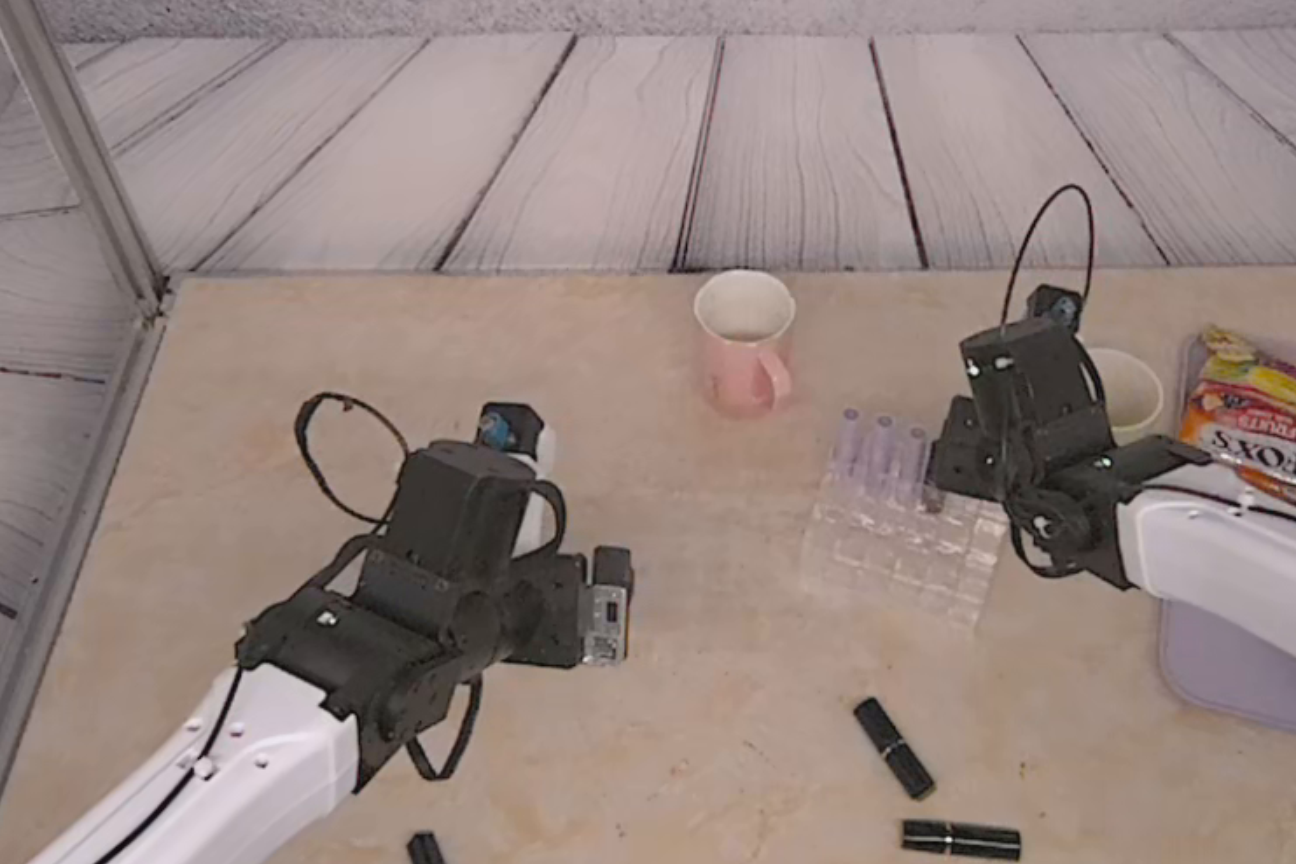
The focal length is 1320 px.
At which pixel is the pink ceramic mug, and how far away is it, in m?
(747, 315), 1.086 m
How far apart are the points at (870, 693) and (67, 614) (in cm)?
61.5
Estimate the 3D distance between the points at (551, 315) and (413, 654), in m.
0.659
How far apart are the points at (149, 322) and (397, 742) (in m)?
0.792
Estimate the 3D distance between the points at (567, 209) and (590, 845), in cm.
57.2
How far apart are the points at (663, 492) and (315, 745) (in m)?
0.559
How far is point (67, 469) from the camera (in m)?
1.145
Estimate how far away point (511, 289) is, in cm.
124.2
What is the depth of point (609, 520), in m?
1.071
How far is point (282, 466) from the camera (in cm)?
110.4
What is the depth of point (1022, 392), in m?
0.745
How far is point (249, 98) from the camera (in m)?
1.124
